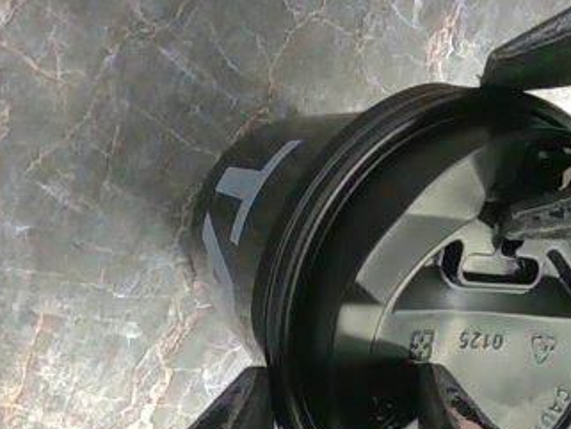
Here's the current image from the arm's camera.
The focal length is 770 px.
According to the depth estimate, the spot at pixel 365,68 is 24 cm from the camera.
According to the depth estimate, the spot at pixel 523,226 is 14 cm from the camera.
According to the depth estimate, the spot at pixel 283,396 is 14 cm from the camera.
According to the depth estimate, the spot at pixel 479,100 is 14 cm from the camera.
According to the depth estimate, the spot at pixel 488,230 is 14 cm from the camera.
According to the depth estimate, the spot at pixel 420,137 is 14 cm from the camera.
